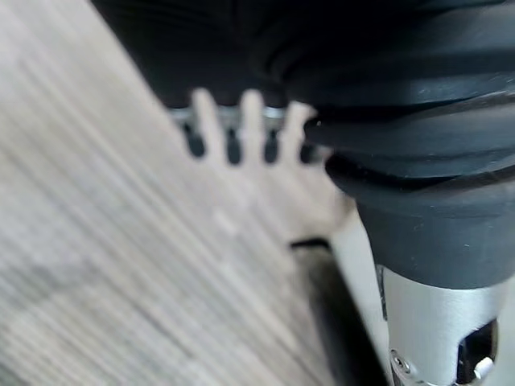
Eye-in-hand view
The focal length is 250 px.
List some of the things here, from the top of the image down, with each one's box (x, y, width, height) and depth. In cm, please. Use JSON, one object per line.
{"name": "black plastic part", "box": [226, 129, 16, 37], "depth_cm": 16.7}
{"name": "black plastic part", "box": [263, 130, 16, 34], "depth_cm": 19.6}

